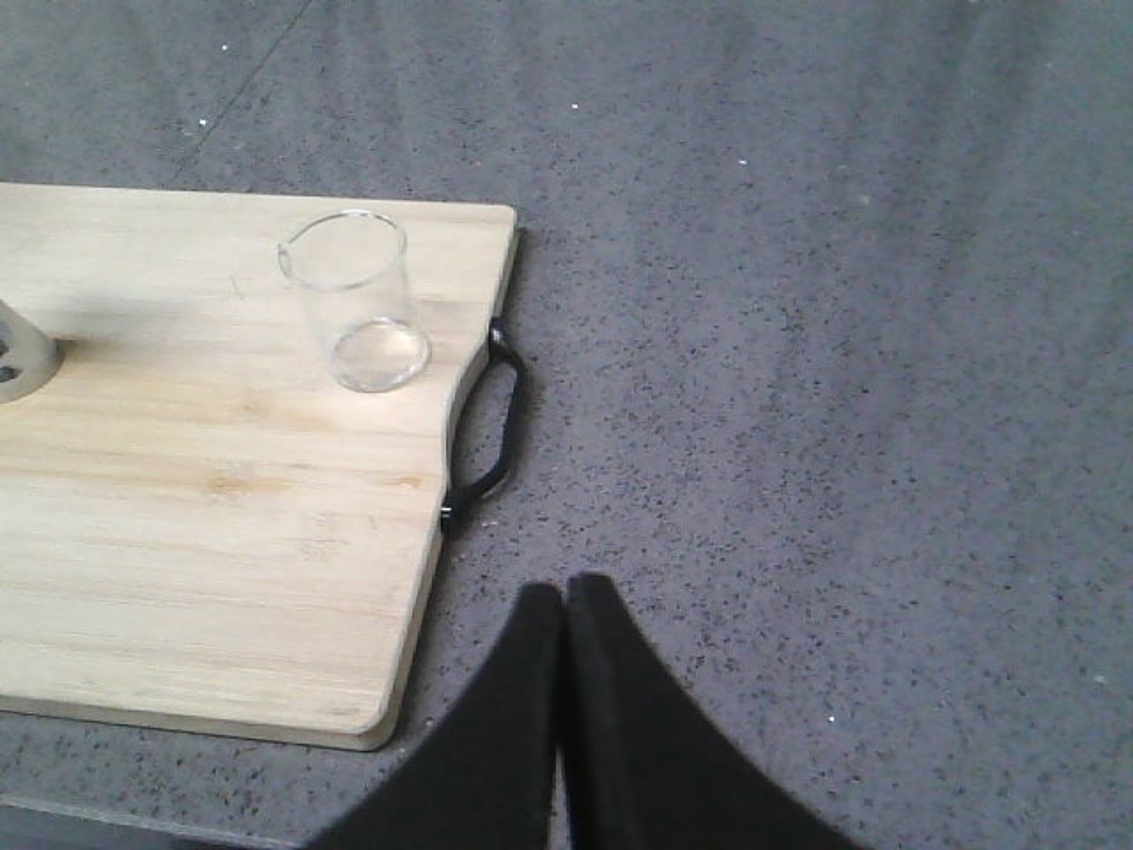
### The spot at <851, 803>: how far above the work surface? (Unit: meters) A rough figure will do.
0.00 m

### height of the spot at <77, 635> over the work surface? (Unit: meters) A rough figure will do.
0.02 m

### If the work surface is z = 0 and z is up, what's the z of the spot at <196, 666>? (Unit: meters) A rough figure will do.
0.02 m

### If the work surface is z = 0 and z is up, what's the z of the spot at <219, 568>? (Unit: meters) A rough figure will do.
0.02 m

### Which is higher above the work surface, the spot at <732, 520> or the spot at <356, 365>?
The spot at <356, 365>

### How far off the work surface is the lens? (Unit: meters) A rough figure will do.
0.28 m

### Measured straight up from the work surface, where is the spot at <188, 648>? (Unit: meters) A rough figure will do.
0.02 m

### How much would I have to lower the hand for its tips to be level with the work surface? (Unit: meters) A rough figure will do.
0.17 m

